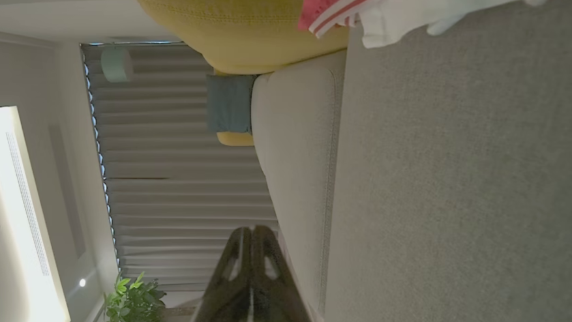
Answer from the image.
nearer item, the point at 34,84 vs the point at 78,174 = point at 34,84
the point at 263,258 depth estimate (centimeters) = 8
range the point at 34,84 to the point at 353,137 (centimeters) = 368
